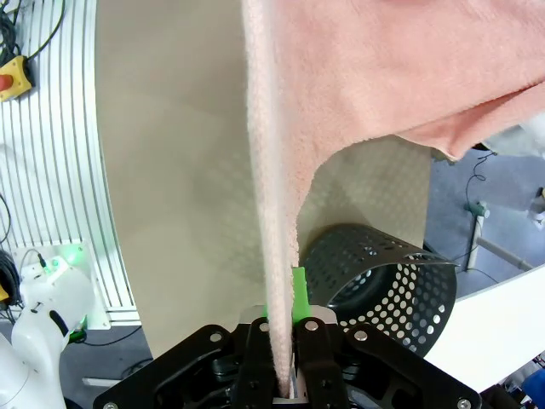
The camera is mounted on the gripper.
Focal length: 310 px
distance from camera to the spot at 470,168? Roughly 160 cm.
distance from camera to the spot at 331,158? Roughly 51 cm.
distance from camera to the spot at 409,223? Roughly 58 cm.
distance from camera to the spot at 410,304? Roughly 52 cm.
distance from camera to the spot at 66,273? Roughly 58 cm.
